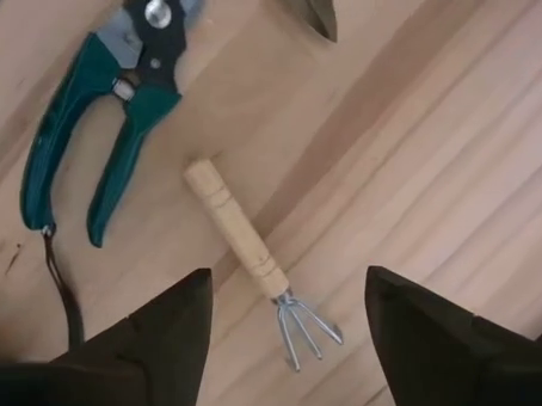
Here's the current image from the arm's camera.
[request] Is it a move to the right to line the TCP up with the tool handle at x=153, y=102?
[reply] No
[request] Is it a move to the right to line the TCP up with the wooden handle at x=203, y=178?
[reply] No
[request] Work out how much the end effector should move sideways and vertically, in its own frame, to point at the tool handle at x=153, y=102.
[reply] 6 cm to the left and 4 cm up
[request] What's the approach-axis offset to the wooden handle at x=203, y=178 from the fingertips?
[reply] 11 cm
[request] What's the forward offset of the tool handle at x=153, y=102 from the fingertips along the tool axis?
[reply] 10 cm
